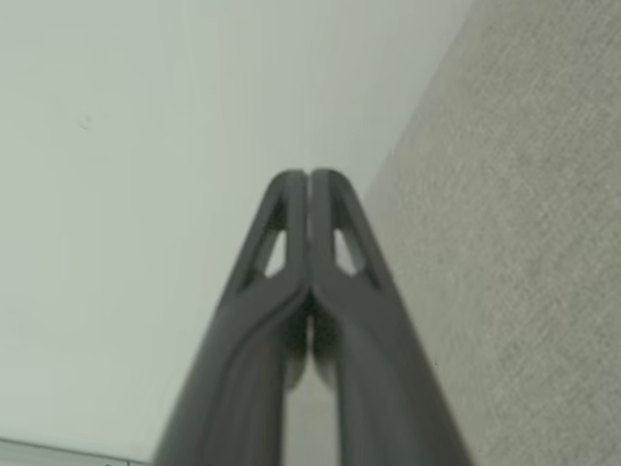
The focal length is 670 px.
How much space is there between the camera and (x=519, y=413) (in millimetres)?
257

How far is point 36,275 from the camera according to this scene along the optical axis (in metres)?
0.859

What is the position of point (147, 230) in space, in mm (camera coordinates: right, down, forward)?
(-198, -5, 811)

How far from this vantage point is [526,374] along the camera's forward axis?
25.7cm

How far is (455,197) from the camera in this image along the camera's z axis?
34.9 cm

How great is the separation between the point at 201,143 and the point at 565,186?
1.722 feet

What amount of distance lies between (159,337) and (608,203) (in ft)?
2.586

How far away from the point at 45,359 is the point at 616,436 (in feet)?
2.951

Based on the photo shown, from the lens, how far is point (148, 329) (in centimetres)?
92.9

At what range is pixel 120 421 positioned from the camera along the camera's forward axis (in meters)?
1.071

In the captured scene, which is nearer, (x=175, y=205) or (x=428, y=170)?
(x=428, y=170)

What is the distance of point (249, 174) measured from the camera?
0.754m

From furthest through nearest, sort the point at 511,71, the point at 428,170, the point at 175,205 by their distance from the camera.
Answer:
1. the point at 175,205
2. the point at 428,170
3. the point at 511,71

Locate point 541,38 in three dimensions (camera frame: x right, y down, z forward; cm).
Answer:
(10.7, -9.1, 30.2)

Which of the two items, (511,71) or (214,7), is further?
(214,7)

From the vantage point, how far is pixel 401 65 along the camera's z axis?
2.185 feet

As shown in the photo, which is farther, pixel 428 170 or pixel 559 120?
pixel 428 170

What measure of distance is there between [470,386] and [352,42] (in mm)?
440

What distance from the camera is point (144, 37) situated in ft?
2.118

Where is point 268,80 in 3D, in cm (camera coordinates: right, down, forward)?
(-4.4, -15.9, 67.7)

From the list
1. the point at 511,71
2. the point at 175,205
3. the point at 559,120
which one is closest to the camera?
the point at 559,120

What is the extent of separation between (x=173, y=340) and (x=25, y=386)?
0.254 m

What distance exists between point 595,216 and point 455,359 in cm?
10.0
